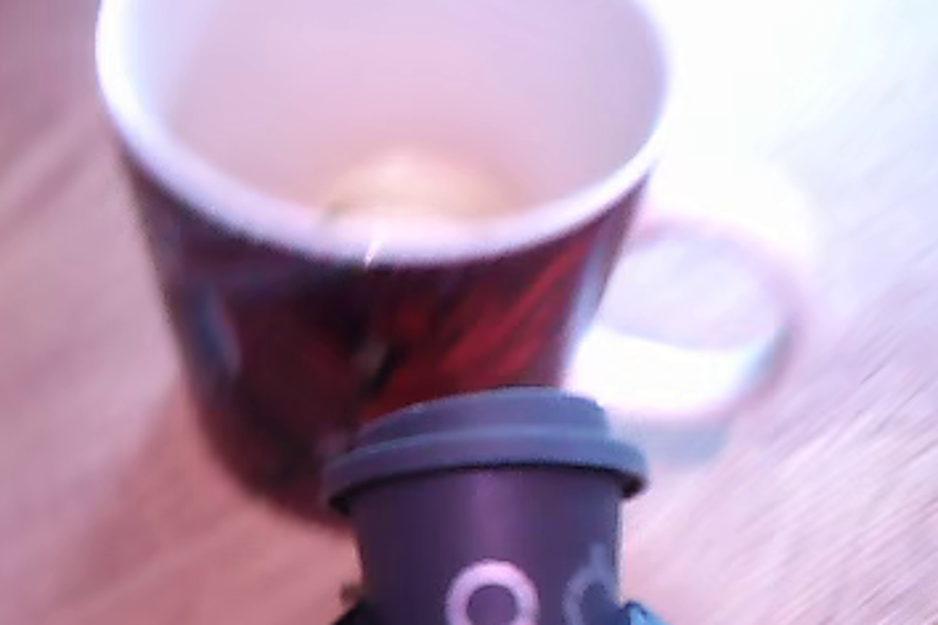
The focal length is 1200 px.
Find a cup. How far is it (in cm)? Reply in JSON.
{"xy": [385, 96], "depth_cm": 21.8}
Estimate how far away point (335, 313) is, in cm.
15.7
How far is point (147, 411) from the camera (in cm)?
22.4
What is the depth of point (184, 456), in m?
0.218
